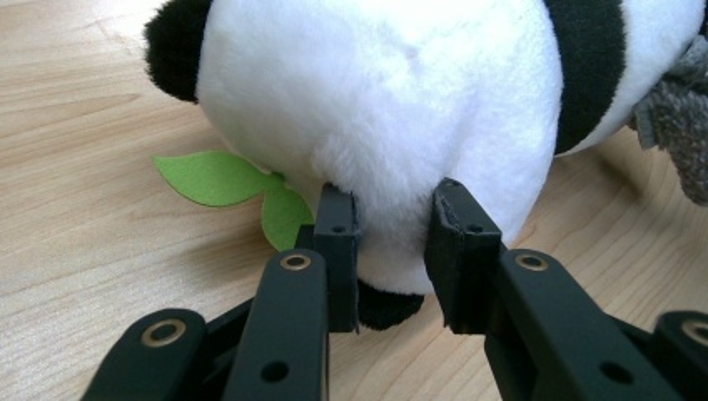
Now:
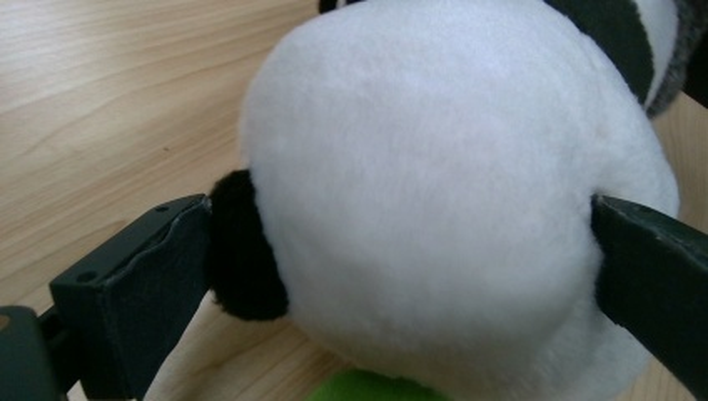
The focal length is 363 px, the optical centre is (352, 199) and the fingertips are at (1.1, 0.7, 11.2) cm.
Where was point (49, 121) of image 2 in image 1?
[106, 9]
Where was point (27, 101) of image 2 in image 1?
out of view
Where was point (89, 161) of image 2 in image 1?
[126, 45]
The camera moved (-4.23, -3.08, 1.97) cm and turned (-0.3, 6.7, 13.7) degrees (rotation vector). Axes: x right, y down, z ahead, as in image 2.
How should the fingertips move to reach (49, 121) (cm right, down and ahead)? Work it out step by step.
Match in image 1: (106, 9)
Lens distortion: small
Without the rotation = (106, 9) rotated by (0.3, -6.7, -13.7) degrees = (-6, 63)
Parallax in y = 63 - 121 = -58 px
Pixels from centre = 63 - 199 = -136 px
Depth = (focal length · move down - pixels from centre · move ahead) / parallax = (363 · (-3.08) - (-136) · 1.97) / (-58) = (-1118.04 - (-267.92)) / (-58) = -850.12 / (-58) = 14.7 cm
Right of the camera = (x - centre x) · depth / focal length = (49 - 352) · 14.7 / 363 = -12.3 cm
Down from the camera = (y - centre y) · depth / focal length = (121 - 199) · 14.7 / 363 = -3.2 cm
From the fingertips = (right, down, depth) - fingertips = (-12.3, -3.2, 14.7) - (1.1, 0.7, 11.2) = (-13.4, -3.9, 3.5) cm
Would the fingertips close on that exact spot? no
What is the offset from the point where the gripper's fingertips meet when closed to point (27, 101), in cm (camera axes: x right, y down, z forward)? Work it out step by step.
Match in image 1: out of view, so can't triangulate
Depth by eye ≈ 14.8 cm
Right of the camera ≈ -13.4 cm
Down from the camera ≈ -4.1 cm
From the fingertips = (right, down, depth) - fingertips = (-13.4, -4.1, 14.8) - (1.1, 0.7, 11.2) = (-14.5, -4.8, 3.6) cm
Would the fingertips close on that exact spot? no
